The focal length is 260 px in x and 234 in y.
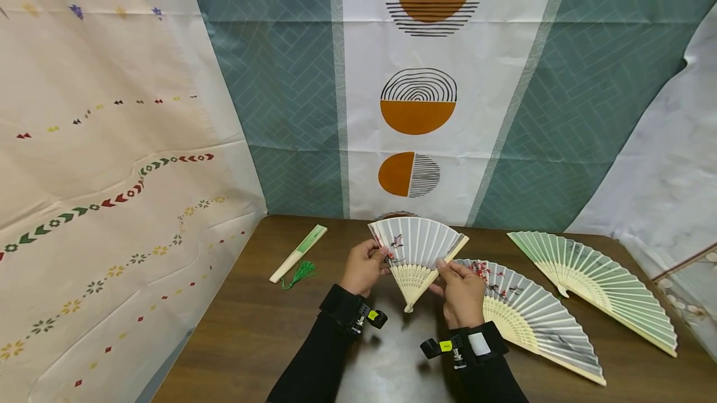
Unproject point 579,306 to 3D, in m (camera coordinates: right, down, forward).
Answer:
(0.459, 0.245, 0.557)

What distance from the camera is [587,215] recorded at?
2.227 ft

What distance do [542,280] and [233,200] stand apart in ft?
2.67

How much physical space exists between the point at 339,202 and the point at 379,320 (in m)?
0.37

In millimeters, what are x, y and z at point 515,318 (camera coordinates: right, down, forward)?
(313, 264, 539)

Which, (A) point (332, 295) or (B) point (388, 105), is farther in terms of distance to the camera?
(B) point (388, 105)

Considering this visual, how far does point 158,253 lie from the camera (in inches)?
22.24

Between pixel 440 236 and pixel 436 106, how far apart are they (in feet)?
0.97

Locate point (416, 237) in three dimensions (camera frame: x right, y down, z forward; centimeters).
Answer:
(11.0, 7.7, 52.8)

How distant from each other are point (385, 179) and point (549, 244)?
46.6 cm

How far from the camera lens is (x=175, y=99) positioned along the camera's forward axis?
0.51m

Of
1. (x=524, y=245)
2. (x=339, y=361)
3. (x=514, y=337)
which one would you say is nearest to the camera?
(x=339, y=361)

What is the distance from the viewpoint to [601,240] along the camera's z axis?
2.309 feet

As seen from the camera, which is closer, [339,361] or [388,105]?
[339,361]

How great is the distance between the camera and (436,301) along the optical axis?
576 mm

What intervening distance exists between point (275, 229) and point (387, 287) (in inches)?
14.68

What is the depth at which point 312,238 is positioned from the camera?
718 millimetres

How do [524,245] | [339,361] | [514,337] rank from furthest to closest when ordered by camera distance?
[524,245] > [514,337] > [339,361]

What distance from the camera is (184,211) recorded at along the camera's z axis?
665mm

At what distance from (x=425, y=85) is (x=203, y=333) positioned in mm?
718

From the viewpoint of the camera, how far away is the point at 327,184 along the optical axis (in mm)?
697

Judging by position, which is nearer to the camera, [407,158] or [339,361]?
[339,361]

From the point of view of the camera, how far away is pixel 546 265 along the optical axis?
63.5 cm
